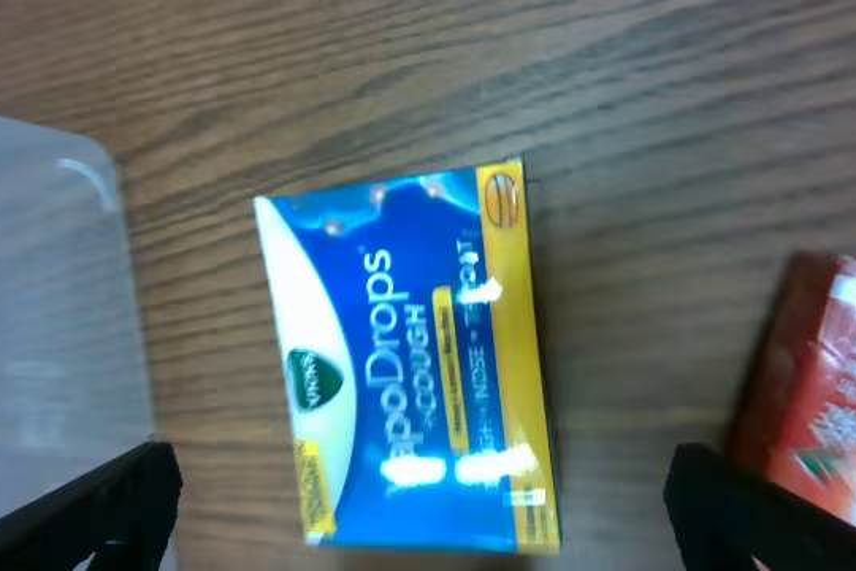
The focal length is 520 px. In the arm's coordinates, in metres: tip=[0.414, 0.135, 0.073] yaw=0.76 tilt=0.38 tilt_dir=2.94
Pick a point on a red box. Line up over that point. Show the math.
Red box: at (829, 436)
Spot straight below the gripper: (456, 387)
Offset right in the image ≈ 0.092 m
Offset up in the image ≈ -0.006 m
Image right, in the arm's axes = (cos(yaw), sin(yaw)) = (cos(0.76), sin(0.76)) = (0.725, 0.689)
Image up, in the arm's axes = (-sin(yaw), cos(yaw)) = (-0.689, 0.725)
Move = offset right × image right + offset up × image up = 0.092 × (0.725, 0.689) + (-0.006) × (-0.689, 0.725) = (0.071, 0.059) m
Goal = tip + move = (0.414, 0.135) + (0.071, 0.059) = (0.485, 0.194) m
Length of the move = √(0.071² + 0.059²) = 0.092 m
Lined up before moving (within 0.02 m)? 0.092 ≥ 0.02, so no
